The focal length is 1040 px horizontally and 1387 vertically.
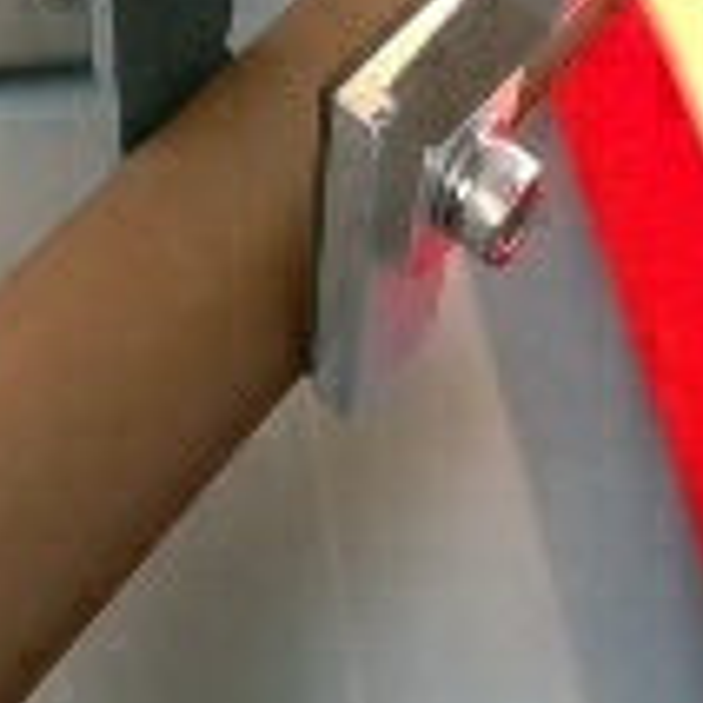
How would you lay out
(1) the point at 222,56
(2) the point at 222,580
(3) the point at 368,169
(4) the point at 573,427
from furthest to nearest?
(4) the point at 573,427
(2) the point at 222,580
(1) the point at 222,56
(3) the point at 368,169

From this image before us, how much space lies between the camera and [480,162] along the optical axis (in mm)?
113

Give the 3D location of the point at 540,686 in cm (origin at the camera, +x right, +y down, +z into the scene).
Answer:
(3.9, 5.2, 21.9)

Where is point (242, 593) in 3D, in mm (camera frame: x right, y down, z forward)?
(-24, 39, 220)

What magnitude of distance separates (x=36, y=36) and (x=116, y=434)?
0.631 ft

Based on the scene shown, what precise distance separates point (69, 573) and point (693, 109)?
168 millimetres

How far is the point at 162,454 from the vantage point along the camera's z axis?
0.121m

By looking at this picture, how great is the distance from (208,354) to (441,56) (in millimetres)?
38

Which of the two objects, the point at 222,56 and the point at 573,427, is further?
the point at 573,427

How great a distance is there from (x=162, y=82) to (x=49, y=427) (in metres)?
0.045

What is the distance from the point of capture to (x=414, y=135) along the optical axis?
0.359 feet

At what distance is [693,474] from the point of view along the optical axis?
0.241 m

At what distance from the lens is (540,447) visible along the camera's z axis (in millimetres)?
247

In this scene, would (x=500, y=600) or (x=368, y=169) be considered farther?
(x=500, y=600)

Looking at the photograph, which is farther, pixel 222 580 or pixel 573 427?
pixel 573 427

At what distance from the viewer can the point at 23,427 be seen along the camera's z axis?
4.38 inches

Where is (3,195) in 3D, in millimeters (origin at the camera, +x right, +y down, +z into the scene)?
(-91, -31, 265)

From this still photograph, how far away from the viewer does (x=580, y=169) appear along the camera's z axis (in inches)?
11.23

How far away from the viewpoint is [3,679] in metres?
0.108

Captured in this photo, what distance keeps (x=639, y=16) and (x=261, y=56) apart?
13.3cm

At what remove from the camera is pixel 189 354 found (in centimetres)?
12.3

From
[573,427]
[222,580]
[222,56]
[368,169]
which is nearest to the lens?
[368,169]

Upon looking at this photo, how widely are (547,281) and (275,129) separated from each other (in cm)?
14.7
